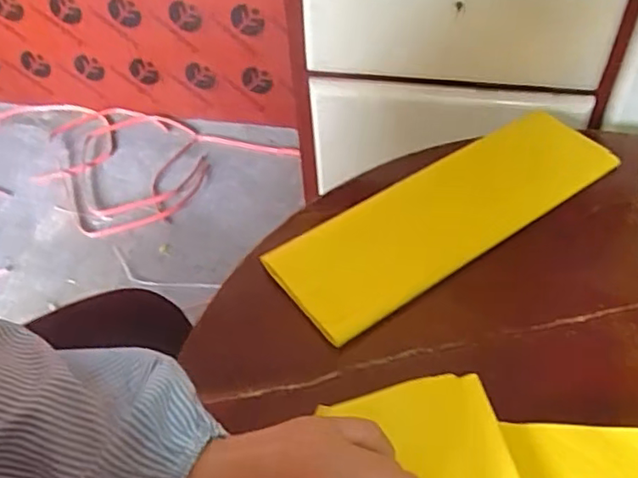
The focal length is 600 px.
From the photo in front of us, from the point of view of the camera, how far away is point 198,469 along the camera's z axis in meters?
0.321

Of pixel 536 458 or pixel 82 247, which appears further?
pixel 82 247

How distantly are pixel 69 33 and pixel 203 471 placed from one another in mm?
1284

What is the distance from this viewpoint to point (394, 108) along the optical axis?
71.2 centimetres

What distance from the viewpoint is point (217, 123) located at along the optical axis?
145.8 centimetres

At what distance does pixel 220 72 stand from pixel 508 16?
2.858 ft

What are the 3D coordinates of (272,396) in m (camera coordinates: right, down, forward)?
(-0.034, 0.116, 0.444)

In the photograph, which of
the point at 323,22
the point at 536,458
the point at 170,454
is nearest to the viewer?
the point at 170,454

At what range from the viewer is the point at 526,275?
50.4 centimetres

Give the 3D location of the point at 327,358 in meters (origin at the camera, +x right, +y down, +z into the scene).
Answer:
(0.007, 0.093, 0.462)

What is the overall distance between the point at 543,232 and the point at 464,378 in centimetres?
20.1

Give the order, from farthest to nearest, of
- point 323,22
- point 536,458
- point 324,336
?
point 323,22, point 324,336, point 536,458

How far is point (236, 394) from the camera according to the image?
1.458 feet

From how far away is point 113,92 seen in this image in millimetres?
1470

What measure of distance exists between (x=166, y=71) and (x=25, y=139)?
0.386 meters

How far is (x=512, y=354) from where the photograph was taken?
454 millimetres

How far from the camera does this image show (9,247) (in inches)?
47.97

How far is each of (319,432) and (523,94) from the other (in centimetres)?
50.6

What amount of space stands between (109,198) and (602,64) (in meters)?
1.057

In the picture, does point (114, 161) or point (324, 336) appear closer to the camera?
point (324, 336)

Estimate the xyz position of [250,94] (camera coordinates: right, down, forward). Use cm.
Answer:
(-15.7, -33.4, 139.3)

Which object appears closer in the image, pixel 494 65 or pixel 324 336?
pixel 324 336

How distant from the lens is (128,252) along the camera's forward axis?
121.4cm
